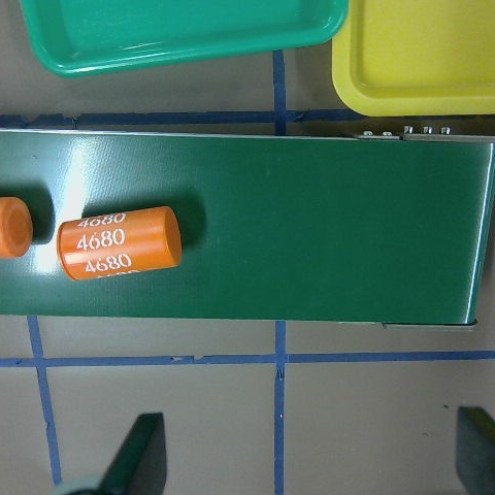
tool tip to the orange cylinder at (124, 242) along axis:
0.197m
the orange cylinder at (124, 242) lateral side:
left
